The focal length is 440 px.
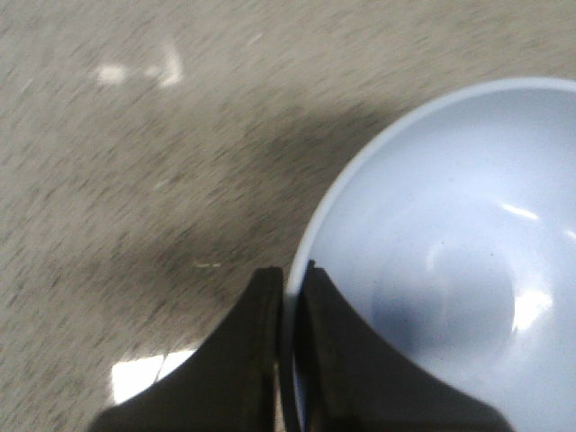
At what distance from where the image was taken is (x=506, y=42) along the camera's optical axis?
0.244 metres

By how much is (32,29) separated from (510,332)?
254 millimetres

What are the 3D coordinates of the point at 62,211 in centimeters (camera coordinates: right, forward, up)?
(-10.7, 21.1, -0.7)

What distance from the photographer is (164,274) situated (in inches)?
8.33

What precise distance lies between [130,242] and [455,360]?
15.0 centimetres

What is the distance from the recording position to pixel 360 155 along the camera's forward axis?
12.1 centimetres

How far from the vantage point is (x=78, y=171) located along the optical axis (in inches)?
8.42

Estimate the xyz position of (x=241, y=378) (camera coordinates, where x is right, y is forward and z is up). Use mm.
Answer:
(-7, 69, -28)

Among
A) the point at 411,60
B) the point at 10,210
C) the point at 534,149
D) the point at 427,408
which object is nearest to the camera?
the point at 427,408

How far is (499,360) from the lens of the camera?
162mm

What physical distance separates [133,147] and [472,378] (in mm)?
178

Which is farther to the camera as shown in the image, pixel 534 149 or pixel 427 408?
pixel 534 149

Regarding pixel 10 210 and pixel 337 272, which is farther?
pixel 10 210

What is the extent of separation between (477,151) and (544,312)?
6.7cm

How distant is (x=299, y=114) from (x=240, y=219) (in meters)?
0.062

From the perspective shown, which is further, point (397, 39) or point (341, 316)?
point (397, 39)

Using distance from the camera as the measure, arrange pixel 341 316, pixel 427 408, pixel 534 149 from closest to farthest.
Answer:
pixel 427 408 → pixel 341 316 → pixel 534 149

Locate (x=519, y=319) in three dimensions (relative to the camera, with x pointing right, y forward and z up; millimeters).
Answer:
(85, 164, -45)

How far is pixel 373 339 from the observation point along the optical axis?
82 mm

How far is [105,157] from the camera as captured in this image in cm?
21.6

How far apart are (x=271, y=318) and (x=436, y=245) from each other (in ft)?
0.297

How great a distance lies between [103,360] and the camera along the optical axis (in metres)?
0.204

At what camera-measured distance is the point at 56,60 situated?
0.721 ft
